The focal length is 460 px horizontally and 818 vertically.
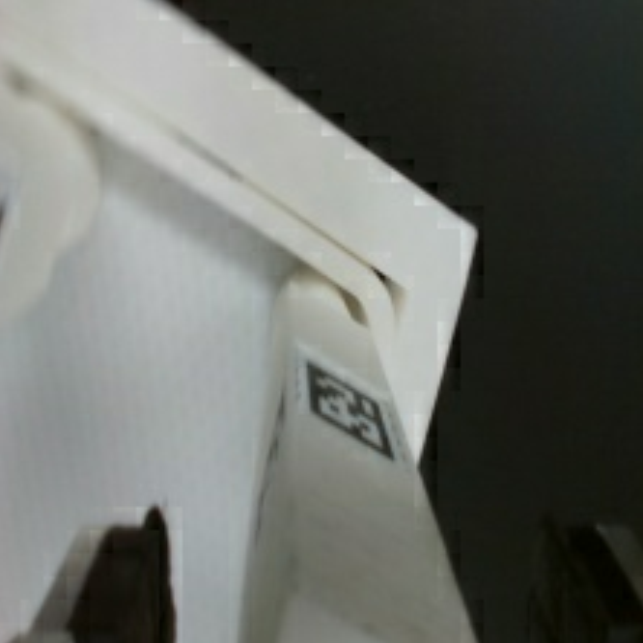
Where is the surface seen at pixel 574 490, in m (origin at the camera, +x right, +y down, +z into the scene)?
(0.120, 0.045, 0.217)

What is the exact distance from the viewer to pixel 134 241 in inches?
7.00

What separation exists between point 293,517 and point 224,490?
0.130m

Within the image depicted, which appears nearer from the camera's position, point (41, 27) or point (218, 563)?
point (41, 27)

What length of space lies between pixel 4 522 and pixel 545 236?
0.237m

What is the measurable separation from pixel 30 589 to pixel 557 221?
0.240 m

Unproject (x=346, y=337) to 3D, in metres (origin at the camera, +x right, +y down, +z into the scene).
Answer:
(0.008, 0.003, 0.148)

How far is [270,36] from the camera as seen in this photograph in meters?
0.174

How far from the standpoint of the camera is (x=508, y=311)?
200mm

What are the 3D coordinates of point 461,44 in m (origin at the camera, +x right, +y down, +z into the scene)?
(0.056, -0.062, 0.182)

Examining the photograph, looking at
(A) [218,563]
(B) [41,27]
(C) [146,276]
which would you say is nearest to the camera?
(B) [41,27]

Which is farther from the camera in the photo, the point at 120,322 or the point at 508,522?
the point at 508,522

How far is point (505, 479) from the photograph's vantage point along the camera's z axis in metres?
0.212

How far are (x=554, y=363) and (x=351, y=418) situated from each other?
5.48 inches

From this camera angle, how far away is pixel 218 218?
18.0 cm

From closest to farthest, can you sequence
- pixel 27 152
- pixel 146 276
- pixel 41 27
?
pixel 27 152 → pixel 41 27 → pixel 146 276

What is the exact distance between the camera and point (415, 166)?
0.187 m

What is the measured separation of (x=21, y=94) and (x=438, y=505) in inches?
7.22

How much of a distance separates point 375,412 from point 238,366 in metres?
0.088

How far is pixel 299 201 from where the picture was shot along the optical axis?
0.157m

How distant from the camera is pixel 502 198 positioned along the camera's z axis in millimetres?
193

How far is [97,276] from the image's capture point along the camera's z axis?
0.584 feet

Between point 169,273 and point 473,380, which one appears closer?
point 169,273
